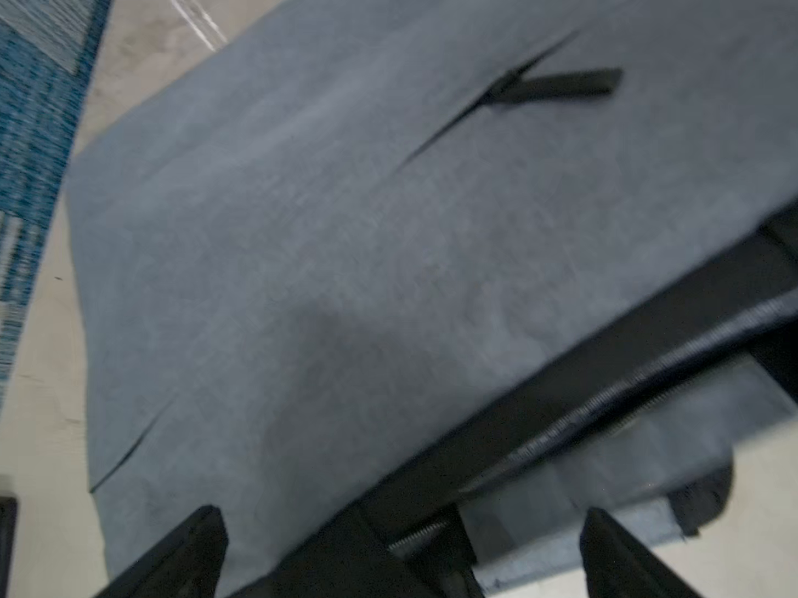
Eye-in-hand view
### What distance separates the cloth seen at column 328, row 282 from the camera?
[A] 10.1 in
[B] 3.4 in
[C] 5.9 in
C

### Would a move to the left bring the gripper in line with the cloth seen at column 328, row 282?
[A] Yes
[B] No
A

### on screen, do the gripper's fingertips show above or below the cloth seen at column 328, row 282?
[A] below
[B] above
A

